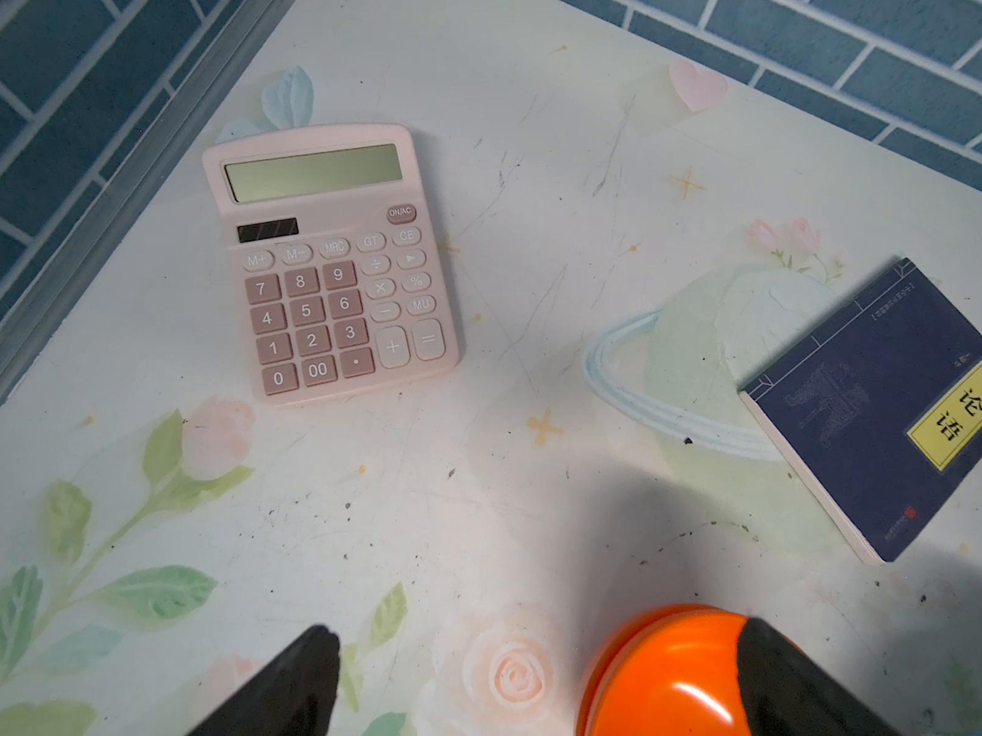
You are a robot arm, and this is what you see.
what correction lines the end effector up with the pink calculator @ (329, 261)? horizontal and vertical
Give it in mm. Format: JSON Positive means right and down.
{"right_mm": -123, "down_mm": -39}

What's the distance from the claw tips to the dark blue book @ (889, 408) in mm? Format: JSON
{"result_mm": 307}

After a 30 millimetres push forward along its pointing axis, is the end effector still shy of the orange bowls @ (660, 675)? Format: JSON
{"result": true}

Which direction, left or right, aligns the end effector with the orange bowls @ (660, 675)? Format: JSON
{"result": "right"}

